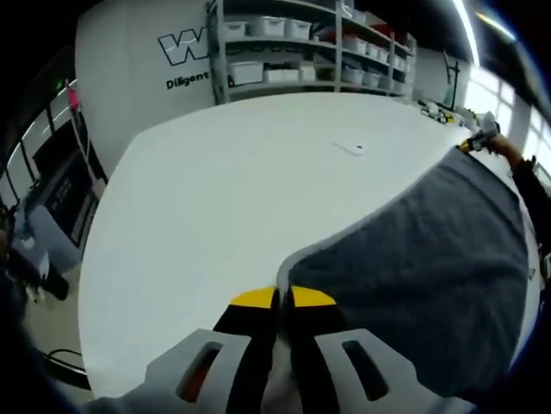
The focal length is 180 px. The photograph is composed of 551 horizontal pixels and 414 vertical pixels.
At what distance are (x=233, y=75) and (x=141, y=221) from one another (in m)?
2.045

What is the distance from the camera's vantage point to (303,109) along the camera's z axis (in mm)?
508

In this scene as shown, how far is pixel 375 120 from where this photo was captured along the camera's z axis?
452mm

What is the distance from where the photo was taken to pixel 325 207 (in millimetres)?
188

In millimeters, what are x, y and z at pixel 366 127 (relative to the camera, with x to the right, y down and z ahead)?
(220, -197, 389)

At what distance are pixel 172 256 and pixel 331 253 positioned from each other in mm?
141

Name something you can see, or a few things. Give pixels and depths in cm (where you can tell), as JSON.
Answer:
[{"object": "white table", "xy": [215, 199], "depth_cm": 20.3}, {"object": "grey towel", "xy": [422, 276]}]

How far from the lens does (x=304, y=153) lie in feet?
0.913

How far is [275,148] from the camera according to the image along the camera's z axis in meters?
0.293

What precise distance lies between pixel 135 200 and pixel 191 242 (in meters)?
0.146

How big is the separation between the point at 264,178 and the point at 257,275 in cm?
13.1

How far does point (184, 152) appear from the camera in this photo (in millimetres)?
311

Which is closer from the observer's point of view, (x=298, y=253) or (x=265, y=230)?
(x=298, y=253)

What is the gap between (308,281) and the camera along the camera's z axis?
11.9 centimetres

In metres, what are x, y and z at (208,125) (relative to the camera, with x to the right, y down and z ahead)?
(-0.186, -0.214, 0.429)

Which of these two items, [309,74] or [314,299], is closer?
[314,299]

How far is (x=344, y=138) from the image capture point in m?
0.326

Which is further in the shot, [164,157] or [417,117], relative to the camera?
[417,117]
